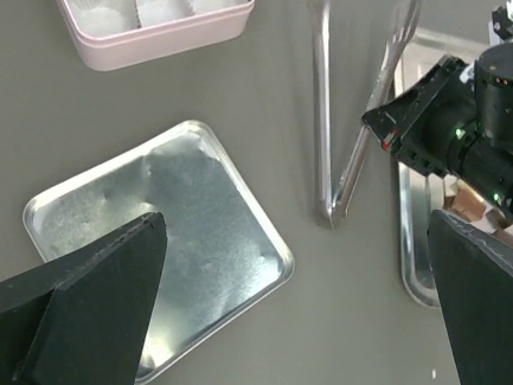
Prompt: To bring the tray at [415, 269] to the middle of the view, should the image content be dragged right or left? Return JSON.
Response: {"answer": "left"}

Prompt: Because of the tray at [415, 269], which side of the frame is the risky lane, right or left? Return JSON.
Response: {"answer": "right"}

